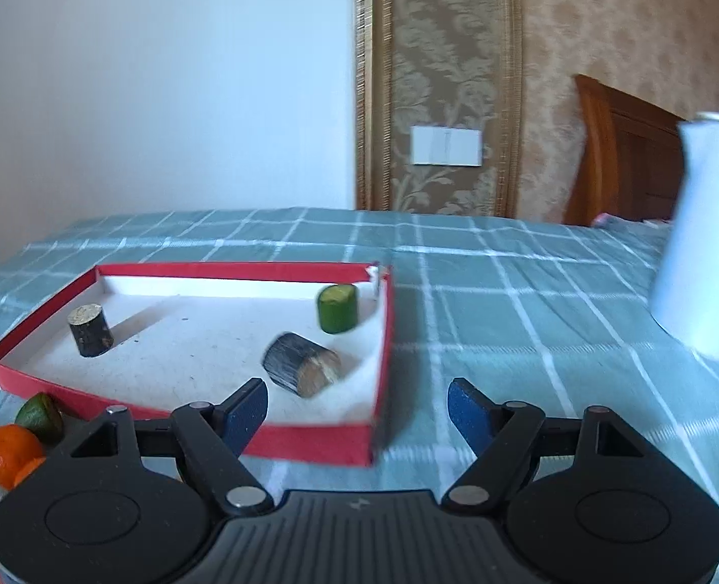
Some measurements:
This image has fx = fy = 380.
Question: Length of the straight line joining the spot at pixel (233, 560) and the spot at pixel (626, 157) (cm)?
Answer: ~120.6 cm

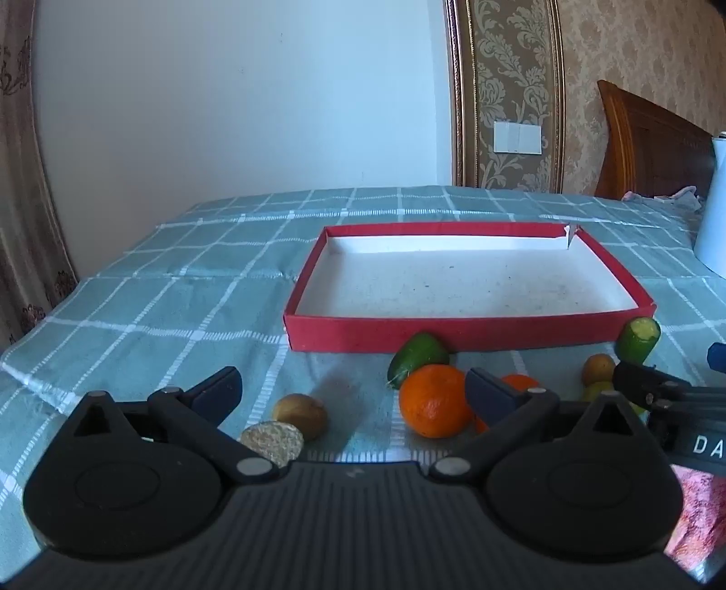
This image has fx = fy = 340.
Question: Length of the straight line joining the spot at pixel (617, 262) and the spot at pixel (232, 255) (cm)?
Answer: ~46.4 cm

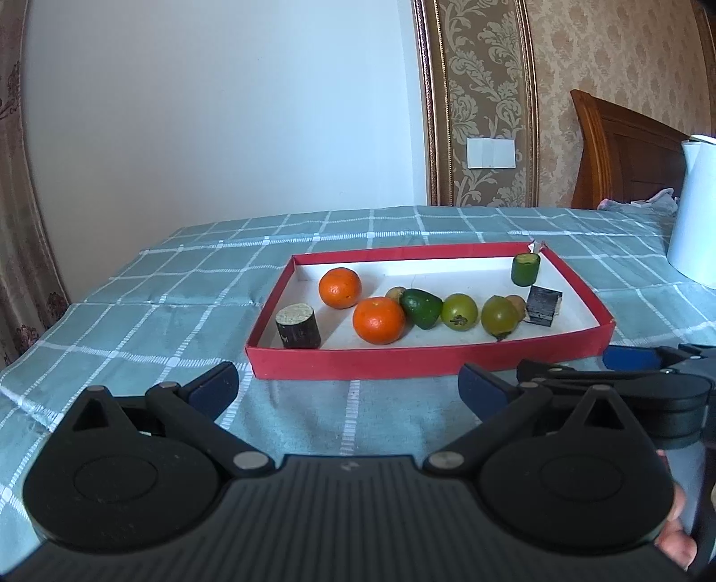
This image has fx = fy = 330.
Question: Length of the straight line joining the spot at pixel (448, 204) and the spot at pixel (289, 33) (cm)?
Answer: ~66.3 cm

